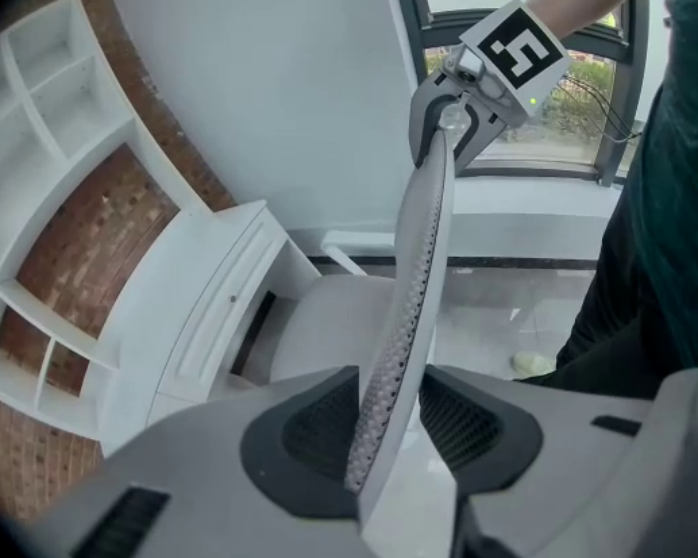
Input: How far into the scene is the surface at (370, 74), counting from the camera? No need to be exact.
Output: 42 centimetres
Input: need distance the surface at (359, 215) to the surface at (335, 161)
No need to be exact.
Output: 29 centimetres
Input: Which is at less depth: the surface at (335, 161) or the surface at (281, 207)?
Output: the surface at (335, 161)
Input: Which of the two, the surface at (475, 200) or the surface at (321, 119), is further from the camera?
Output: the surface at (475, 200)
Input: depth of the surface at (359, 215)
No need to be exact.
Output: 95 centimetres
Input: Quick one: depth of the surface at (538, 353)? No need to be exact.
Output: 63 centimetres
